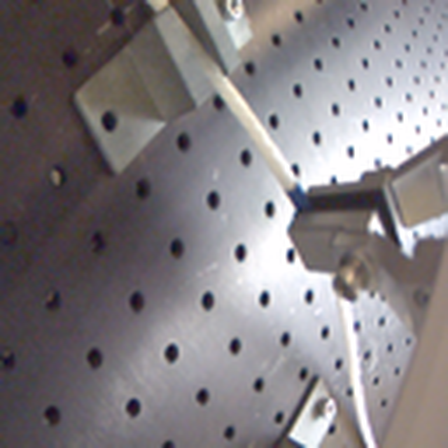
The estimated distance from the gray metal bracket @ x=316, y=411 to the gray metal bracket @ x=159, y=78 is 16.0cm.
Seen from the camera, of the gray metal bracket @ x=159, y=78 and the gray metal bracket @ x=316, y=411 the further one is the gray metal bracket @ x=316, y=411.
